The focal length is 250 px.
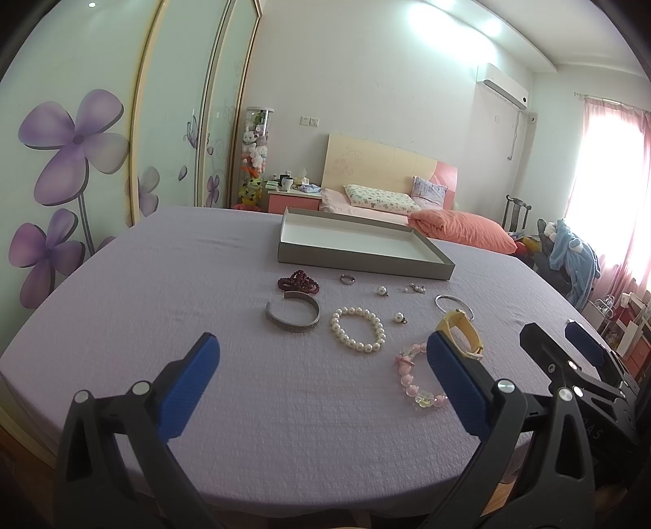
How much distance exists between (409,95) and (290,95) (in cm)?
119.9

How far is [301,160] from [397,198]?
38.42 inches

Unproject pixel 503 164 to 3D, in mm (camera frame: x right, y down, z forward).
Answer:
(2326, -1321, 2436)

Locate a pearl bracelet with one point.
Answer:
(358,328)

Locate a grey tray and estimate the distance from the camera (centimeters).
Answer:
[358, 261], 40.3 centimeters

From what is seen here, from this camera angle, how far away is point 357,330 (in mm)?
285

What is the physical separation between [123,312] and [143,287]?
0.054m

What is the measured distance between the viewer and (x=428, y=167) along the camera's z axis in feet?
7.678

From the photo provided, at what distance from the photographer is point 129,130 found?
553 millimetres

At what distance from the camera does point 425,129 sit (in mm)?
2206

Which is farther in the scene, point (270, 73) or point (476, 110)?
point (476, 110)

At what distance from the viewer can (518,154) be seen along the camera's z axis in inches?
93.38

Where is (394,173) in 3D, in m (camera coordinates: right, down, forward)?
(0.713, -0.935, 2.333)

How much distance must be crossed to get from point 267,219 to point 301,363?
1.330 ft

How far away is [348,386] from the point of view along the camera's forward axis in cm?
21.3

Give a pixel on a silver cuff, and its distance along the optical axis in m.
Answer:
(292,317), 0.286 m

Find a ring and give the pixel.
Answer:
(346, 278)

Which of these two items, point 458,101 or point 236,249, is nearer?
point 236,249

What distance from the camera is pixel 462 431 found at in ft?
0.557

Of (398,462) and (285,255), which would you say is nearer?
(398,462)

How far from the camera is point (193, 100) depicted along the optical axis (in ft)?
3.373

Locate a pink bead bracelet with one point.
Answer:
[411,378]

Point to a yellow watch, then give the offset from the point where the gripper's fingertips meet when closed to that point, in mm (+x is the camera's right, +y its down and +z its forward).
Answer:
(462,331), offset (189, 55, 165)
